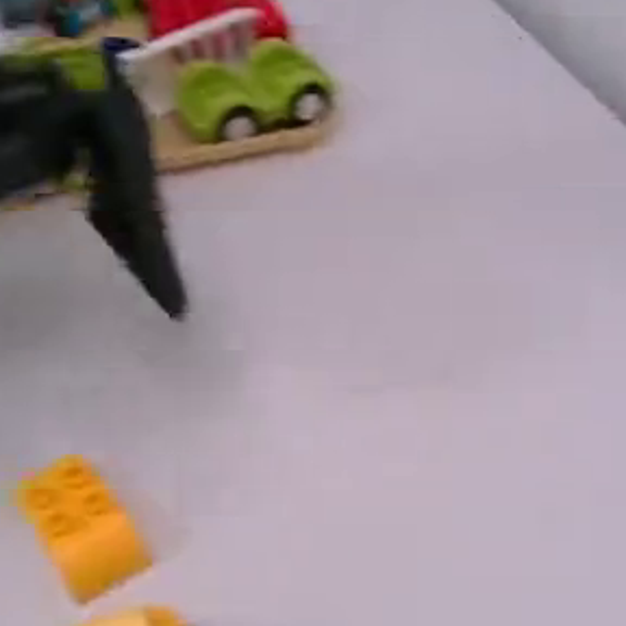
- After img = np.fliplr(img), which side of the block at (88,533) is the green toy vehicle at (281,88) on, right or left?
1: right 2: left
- 2
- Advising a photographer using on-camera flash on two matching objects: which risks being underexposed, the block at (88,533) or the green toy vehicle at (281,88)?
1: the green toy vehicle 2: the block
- 1
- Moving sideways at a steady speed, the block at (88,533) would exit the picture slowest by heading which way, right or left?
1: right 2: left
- 1
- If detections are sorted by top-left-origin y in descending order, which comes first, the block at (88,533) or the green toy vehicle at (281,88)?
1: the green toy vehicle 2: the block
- 2
